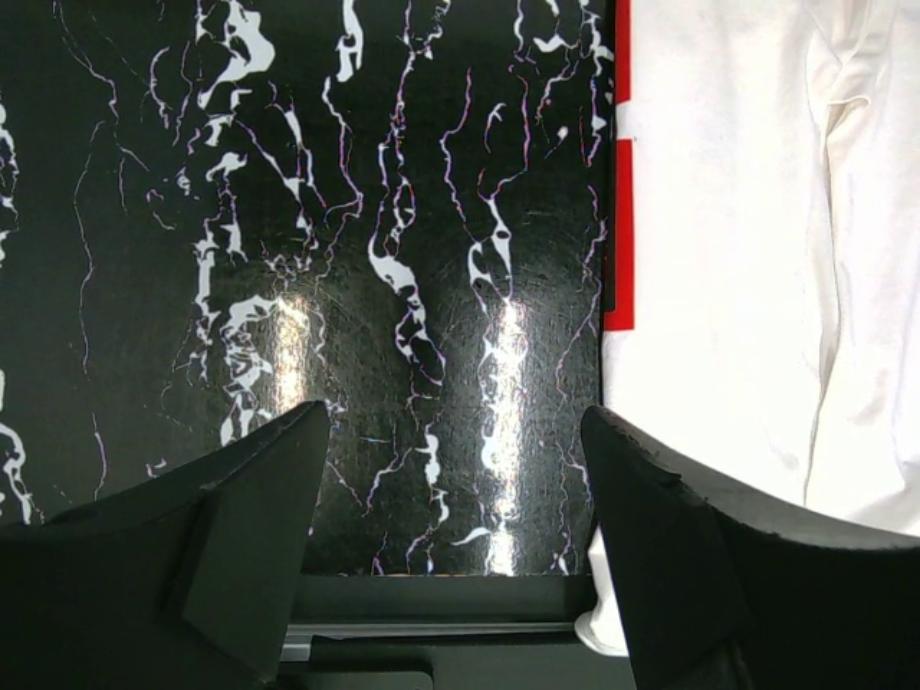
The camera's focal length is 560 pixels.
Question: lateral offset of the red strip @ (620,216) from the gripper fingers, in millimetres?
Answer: 88 to the right

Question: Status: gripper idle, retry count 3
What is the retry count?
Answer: The retry count is 3.

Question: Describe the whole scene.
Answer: A glossy black surface with white, marble-like veins fills much of the view, with bright light reflections on it. White fabric lies along the right side, next to red patches at the surface's edge. Two dark gripper fingers reach in from the bottom corners.

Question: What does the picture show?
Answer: It shows a gripper's view of a dark marble-patterned surface with pale cloth beside it.

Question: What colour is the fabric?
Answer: White

